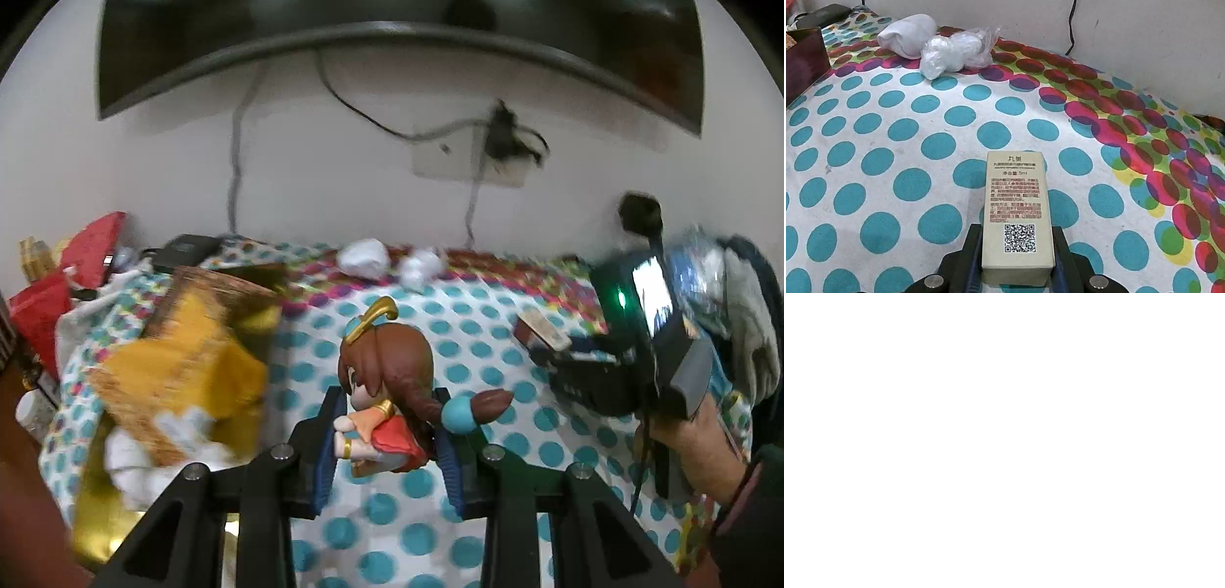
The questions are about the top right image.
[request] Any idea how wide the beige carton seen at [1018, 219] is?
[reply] Just about 28 millimeters.
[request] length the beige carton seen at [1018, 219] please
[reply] I make the beige carton seen at [1018, 219] about 65 millimeters.
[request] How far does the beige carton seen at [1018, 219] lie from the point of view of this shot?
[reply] Roughly 107 millimeters from the viewpoint.
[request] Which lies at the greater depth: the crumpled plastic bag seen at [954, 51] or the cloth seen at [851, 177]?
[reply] The crumpled plastic bag is further.
